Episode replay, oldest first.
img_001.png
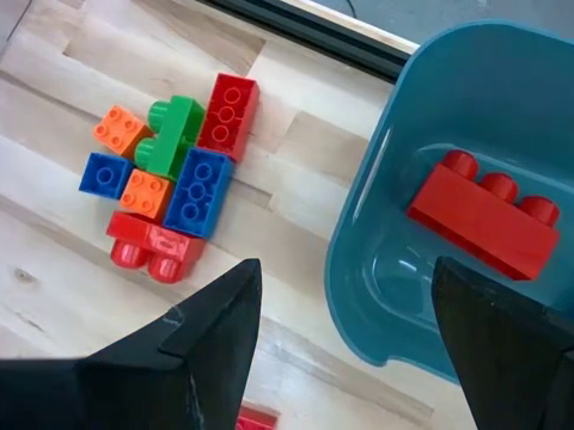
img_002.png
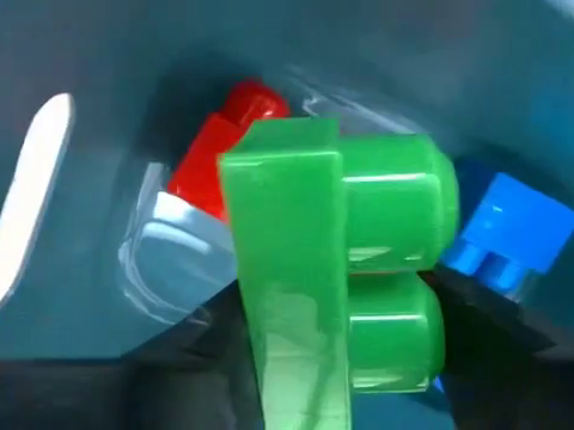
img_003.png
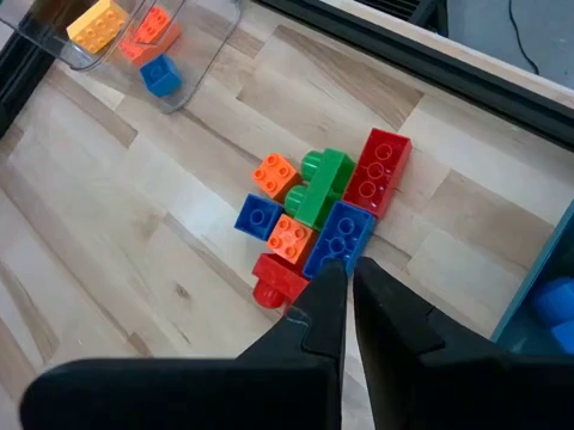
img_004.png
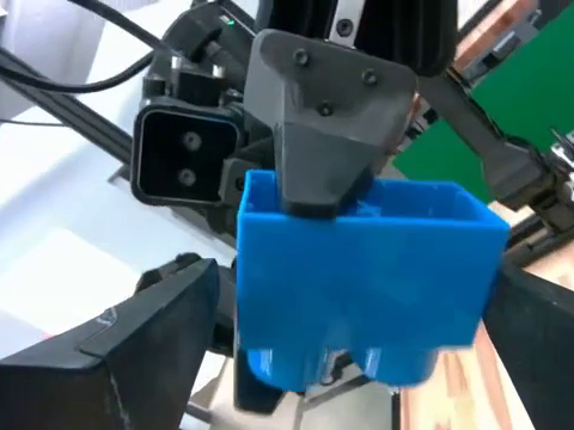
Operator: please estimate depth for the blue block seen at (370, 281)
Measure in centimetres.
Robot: I'd say 9.1 cm.
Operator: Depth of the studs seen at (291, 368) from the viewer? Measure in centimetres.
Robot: 10.3 cm, roughly.
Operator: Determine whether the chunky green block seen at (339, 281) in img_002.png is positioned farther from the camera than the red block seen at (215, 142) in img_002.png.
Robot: no
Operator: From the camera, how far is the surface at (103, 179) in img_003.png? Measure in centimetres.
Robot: Approximately 44.7 cm.
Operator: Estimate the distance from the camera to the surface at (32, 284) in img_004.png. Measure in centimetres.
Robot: It's about 319.4 cm away.
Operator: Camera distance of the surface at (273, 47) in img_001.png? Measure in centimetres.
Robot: The depth is 33.5 cm.
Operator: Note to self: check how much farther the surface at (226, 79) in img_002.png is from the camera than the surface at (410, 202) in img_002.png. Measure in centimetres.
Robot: Roughly 9.6 cm.
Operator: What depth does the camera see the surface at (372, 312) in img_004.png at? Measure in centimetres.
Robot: About 9.4 cm from the camera.
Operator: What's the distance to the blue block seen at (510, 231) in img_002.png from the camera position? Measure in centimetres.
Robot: Roughly 19.3 cm from the viewpoint.
